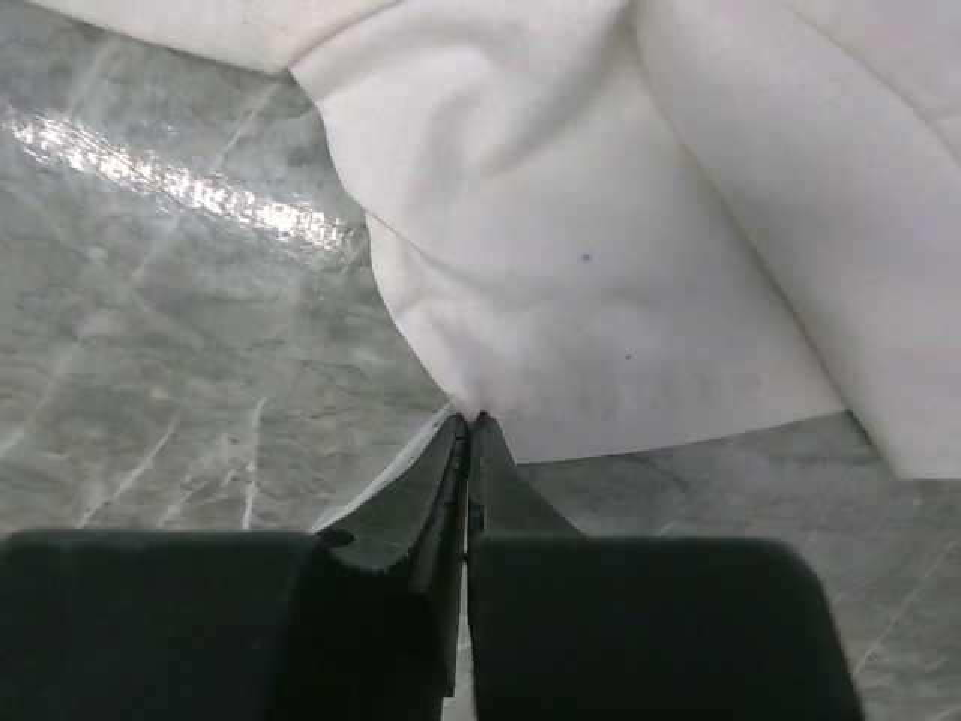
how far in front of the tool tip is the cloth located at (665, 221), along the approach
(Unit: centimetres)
3.1
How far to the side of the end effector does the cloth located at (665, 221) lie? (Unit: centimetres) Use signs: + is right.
4.5
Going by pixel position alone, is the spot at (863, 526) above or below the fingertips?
below
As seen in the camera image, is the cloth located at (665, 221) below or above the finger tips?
above
